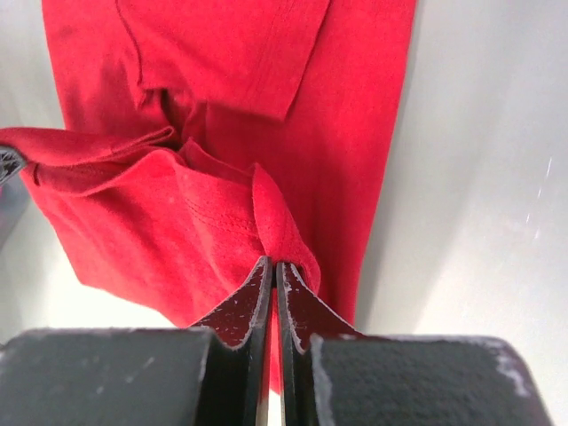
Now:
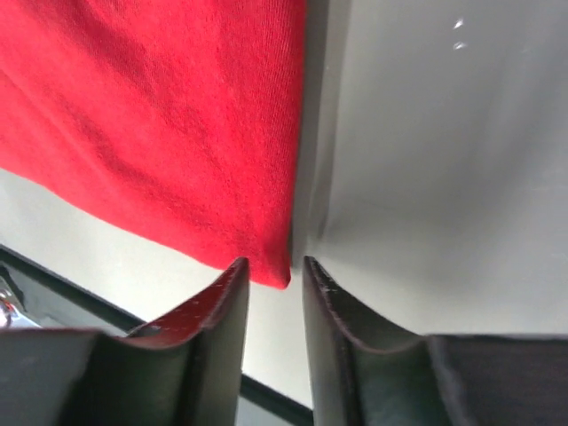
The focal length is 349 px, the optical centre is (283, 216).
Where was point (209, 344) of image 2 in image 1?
on the gripper
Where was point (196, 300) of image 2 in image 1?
on the gripper
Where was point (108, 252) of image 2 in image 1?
hidden
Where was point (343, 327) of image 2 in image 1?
on the gripper
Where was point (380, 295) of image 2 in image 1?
out of view
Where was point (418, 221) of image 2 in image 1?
out of view
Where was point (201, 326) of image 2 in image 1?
on the gripper
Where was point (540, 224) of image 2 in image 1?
out of view
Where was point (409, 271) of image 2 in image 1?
out of view
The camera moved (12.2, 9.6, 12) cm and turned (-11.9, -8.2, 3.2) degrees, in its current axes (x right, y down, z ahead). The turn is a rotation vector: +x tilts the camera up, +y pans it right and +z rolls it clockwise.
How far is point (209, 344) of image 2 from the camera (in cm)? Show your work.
Match in image 1: it moves with the camera, so can't triangulate
Depth ≈ 6.4 cm
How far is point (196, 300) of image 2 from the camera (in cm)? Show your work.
Match in image 1: it moves with the camera, so can't triangulate
Depth ≈ 9.5 cm
